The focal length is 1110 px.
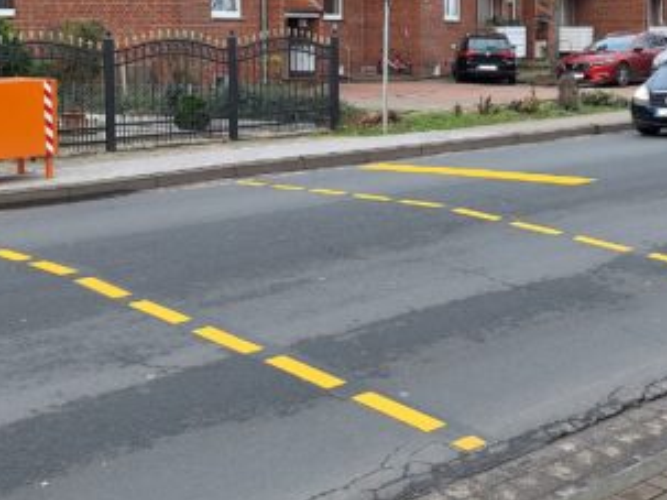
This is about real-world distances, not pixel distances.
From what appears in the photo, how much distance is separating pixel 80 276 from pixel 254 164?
21.1 feet

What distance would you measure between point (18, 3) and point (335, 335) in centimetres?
2235

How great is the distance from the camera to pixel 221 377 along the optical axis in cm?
580

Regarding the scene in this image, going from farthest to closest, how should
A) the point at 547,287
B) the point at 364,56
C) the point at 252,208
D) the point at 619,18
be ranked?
1. the point at 619,18
2. the point at 364,56
3. the point at 252,208
4. the point at 547,287

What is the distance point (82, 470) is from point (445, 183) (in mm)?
8400

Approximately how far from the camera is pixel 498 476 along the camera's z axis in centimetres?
452

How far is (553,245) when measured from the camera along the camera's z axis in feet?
29.3

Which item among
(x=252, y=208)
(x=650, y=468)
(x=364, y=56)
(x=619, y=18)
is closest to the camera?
(x=650, y=468)

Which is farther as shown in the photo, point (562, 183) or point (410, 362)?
point (562, 183)

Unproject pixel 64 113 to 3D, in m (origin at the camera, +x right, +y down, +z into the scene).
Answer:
(-3.83, -1.96, 16.06)

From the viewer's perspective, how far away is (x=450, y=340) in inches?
252

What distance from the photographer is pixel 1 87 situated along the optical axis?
12752mm

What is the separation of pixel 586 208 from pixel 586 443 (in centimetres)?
613

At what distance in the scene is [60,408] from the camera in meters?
5.40

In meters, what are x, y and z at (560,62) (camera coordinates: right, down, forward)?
(7.52, -6.18, 36.17)

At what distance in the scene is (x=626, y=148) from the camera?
16.0m

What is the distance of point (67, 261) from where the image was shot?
879cm

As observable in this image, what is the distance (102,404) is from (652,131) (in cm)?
1417

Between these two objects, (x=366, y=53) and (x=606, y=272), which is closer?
(x=606, y=272)

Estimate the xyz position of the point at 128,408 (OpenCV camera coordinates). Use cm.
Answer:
(-95, 73, 538)

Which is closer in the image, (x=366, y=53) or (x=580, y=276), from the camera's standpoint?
(x=580, y=276)

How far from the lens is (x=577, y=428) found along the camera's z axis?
505cm

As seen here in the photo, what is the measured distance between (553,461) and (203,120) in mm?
13064
